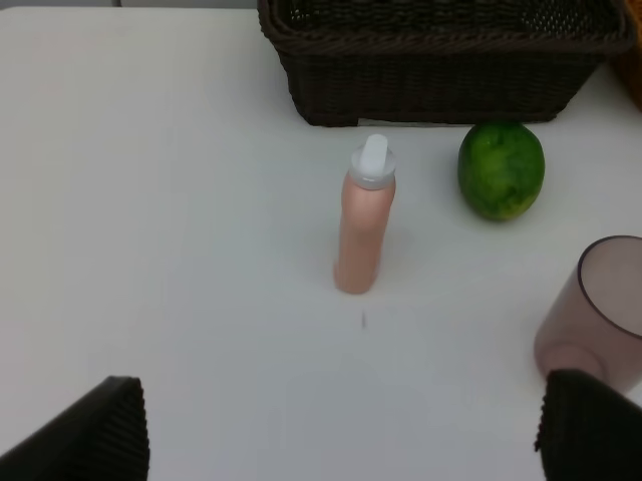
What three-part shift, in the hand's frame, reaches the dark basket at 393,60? right 2.0 inches, up 0.9 inches, forward 15.1 inches
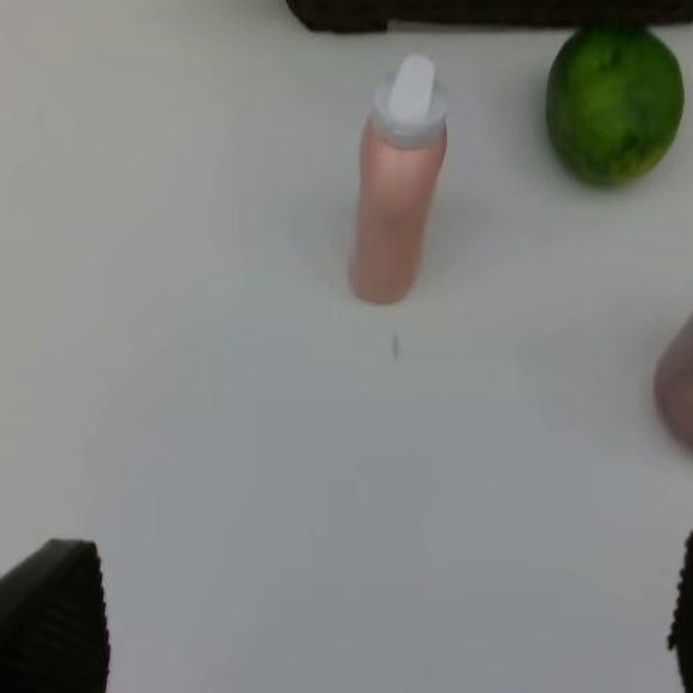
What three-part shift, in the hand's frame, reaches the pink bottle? right 0.5 inches, up 0.7 inches, forward 8.5 inches
